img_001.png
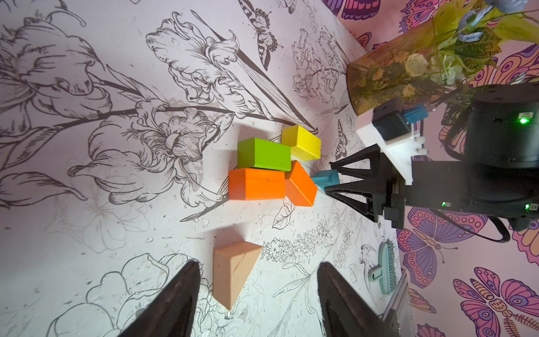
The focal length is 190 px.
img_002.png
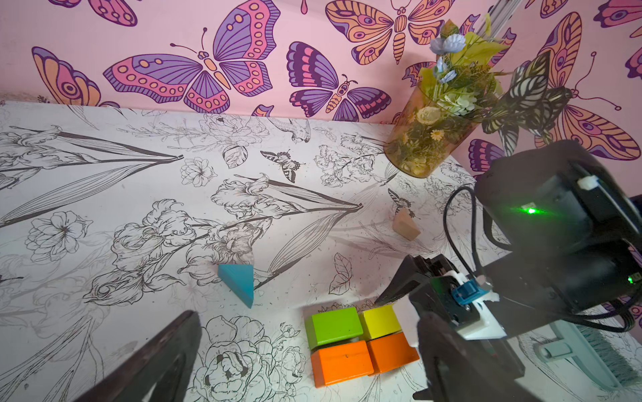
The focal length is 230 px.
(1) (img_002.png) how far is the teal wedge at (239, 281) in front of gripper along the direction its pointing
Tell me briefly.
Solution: 13.0 cm more.
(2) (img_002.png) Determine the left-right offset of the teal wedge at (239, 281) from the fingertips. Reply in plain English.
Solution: 8.2 cm left to line up with the teal wedge at (239, 281).
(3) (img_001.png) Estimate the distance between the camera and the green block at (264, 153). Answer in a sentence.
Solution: It's roughly 20.5 cm from the lens.
